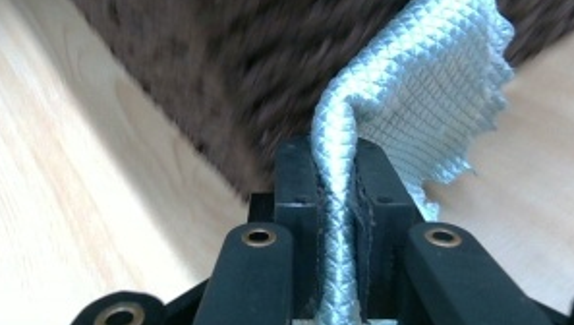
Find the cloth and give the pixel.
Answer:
(431, 93)

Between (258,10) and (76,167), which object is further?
(76,167)

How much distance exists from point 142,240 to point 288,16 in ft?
0.392

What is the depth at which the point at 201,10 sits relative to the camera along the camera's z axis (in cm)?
7.6

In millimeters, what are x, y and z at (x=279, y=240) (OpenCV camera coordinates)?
(-1, 13, 71)

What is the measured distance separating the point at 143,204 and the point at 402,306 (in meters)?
0.132

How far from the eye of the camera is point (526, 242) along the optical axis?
0.494ft

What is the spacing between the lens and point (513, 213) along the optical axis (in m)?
0.157

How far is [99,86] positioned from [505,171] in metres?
0.200

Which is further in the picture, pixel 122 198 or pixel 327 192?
pixel 122 198

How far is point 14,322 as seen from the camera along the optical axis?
0.160m

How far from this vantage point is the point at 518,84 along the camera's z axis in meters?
0.187

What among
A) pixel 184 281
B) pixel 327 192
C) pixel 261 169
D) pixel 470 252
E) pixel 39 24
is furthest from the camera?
pixel 39 24

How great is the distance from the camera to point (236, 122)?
0.349ft

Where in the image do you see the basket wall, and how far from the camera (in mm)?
[267, 6], 82 mm

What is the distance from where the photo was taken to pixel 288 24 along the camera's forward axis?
0.089 m

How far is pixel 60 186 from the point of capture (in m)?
0.190

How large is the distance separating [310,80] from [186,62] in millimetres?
31

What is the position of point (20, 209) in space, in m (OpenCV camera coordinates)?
(-0.119, 0.021, 0.187)
